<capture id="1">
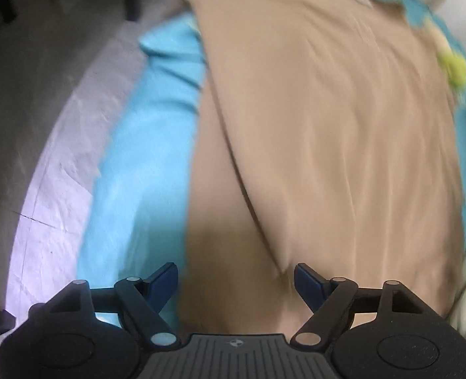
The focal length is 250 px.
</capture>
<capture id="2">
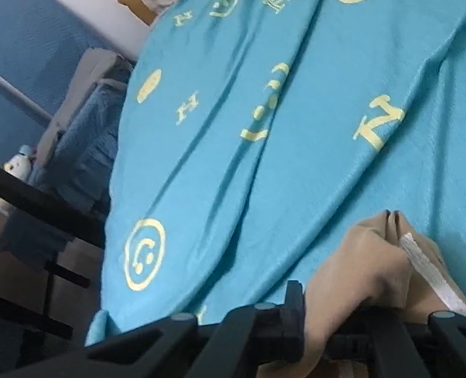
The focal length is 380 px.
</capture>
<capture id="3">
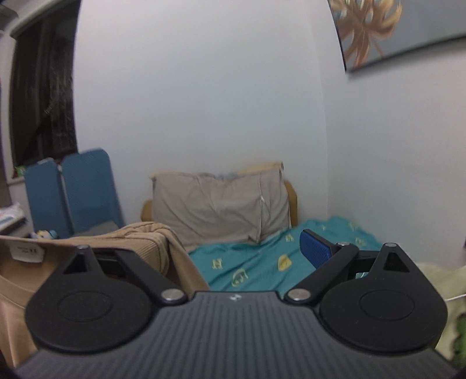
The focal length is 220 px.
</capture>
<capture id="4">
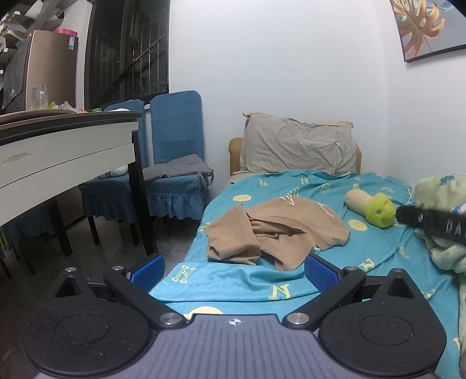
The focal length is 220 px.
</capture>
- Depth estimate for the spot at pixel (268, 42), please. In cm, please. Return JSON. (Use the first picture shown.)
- {"estimate_cm": 22.1}
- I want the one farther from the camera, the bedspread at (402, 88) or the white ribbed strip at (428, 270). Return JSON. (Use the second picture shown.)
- {"estimate": "bedspread"}
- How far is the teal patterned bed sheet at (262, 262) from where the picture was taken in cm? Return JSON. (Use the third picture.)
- {"estimate_cm": 78.8}
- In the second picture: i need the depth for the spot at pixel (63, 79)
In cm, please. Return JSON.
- {"estimate_cm": 126.1}
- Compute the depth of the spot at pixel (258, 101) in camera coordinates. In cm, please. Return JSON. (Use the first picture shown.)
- {"estimate_cm": 19.7}
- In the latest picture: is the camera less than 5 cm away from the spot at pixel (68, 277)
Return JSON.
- {"estimate": false}
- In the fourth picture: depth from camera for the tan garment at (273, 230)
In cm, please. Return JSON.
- {"estimate_cm": 49.6}
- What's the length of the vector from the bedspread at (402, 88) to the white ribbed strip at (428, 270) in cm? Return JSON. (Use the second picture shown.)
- {"estimate_cm": 15.4}
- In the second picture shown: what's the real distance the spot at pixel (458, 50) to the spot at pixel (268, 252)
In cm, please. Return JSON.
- {"estimate_cm": 19.6}
